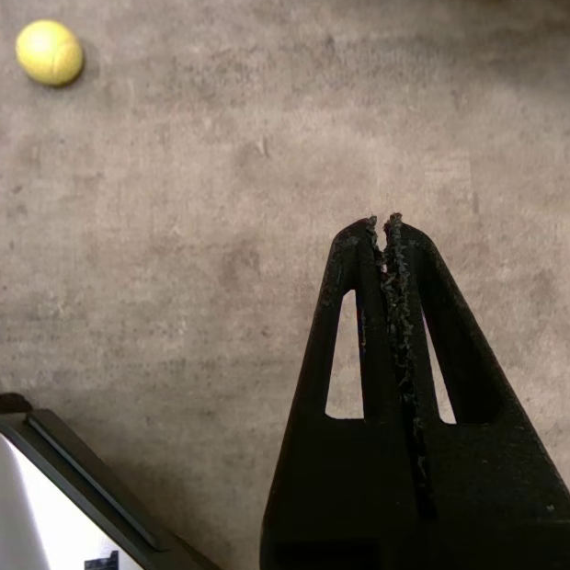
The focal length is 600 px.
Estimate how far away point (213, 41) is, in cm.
67.5
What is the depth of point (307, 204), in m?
0.64
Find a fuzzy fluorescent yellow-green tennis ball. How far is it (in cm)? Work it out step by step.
Pixel: (50, 55)
Edge pixels: (22, 66), (76, 39)
Span in the image = √((76 - 22)² + (66 - 39)²) = 60 px
Physical span ≈ 6.2 cm
Depth = focal length × physical span / span in the image = 600 × 6.2 / 60 = 62.0 cm
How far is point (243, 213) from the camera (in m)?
0.64
